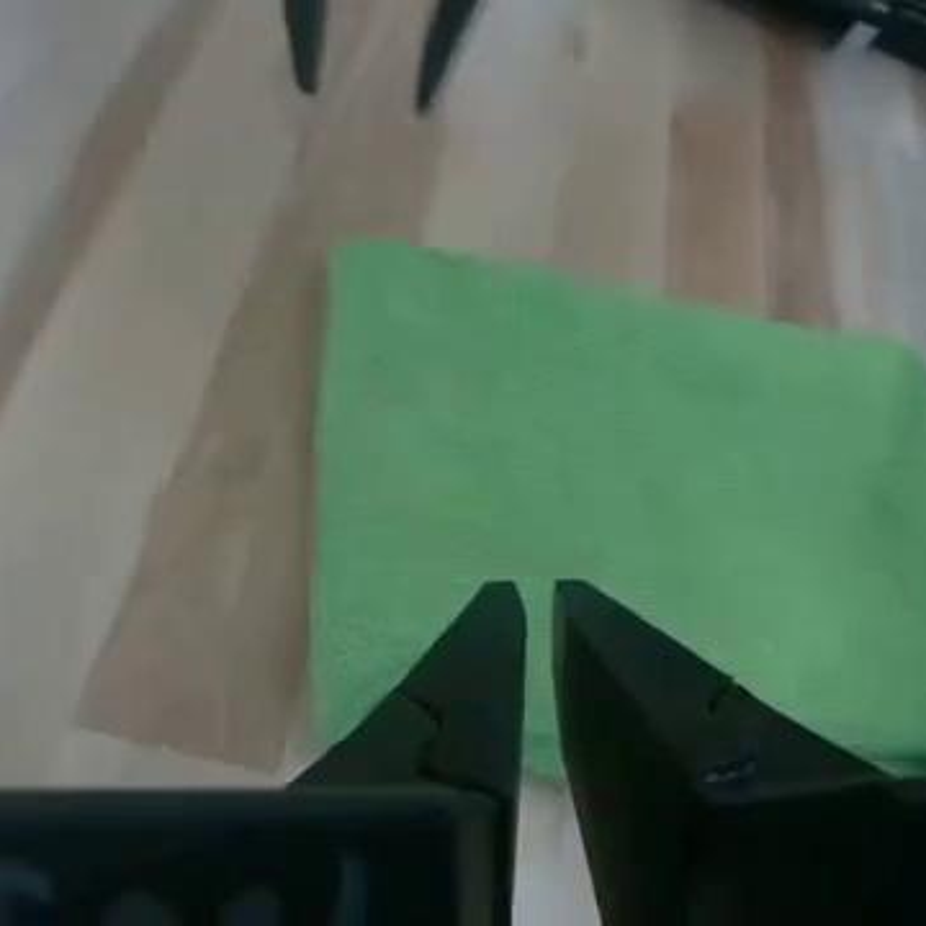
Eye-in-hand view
**Question:** hmm, the green cloth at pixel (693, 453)... left of my hand or right?
**Answer:** Going by the photo, right.

**Question:** Along the tool's pointing axis, how far past the tip is the green cloth (millimetres)?
**Answer:** The green cloth is 158 millimeters ahead.

